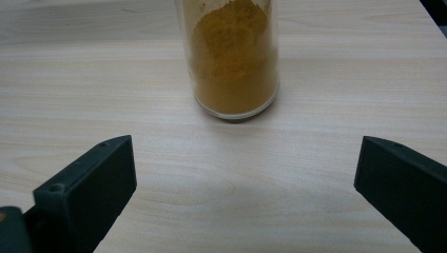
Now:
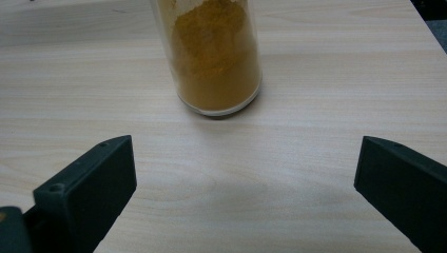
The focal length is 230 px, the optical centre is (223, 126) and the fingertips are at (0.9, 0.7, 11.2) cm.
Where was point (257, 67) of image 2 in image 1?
[277, 73]
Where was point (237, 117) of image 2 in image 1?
[254, 121]
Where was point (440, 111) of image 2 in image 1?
out of view
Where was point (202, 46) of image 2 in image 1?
[224, 50]
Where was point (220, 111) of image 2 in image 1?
[238, 115]
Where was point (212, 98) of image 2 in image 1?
[231, 102]
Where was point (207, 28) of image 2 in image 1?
[229, 31]
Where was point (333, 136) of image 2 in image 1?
[352, 142]
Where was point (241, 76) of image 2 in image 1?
[262, 80]
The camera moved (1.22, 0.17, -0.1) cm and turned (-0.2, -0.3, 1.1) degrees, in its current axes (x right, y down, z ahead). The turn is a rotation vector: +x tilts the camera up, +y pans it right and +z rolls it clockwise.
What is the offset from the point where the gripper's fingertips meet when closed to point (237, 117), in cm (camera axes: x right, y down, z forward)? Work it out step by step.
In image 1: (254, 121)
Lens distortion: small
Without the rotation = (254, 121) rotated by (0.2, 0.3, -1.1) degrees = (255, 120)
Disparity in x = 255 - 237 = 18 px
Pixels from centre = 255 - 223 = 32 px
Depth = (focal length * move right - pixels from centre * move ahead) / disparity = (230 * 1.22 - 32 * (-0.1)) / 18 = (280.6 - (-3.2)) / 18 = 283.8 / 18 = 15.8 cm
Right of the camera = (x - centre x) * depth / focal length = (237 - 223) * 15.8 / 230 = 1.0 cm
Down from the camera = (y - centre y) * depth / focal length = (117 - 126) * 15.8 / 230 = -0.6 cm
Offset = (right, down, depth) - fingertips = (1.0, -0.6, 15.8) - (0.9, 0.7, 11.2) = (0.1, -1.3, 4.6) cm
Is that point where the fingertips would close? no
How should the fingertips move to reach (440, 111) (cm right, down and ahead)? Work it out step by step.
In image 1: out of view, so can't triangulate
Depth by eye: about 13.9 cm
Right of the camera = (x - centre x) * depth / focal length = (440 - 223) * 13.9 / 230 = 13.1 cm
Down from the camera = (y - centre y) * depth / focal length = (111 - 126) * 13.9 / 230 = -0.9 cm
Offset = (right, down, depth) - fingertips = (13.1, -0.9, 13.9) - (0.9, 0.7, 11.2) = (12.2, -1.6, 2.7) cm
Is that point where the fingertips would close? no
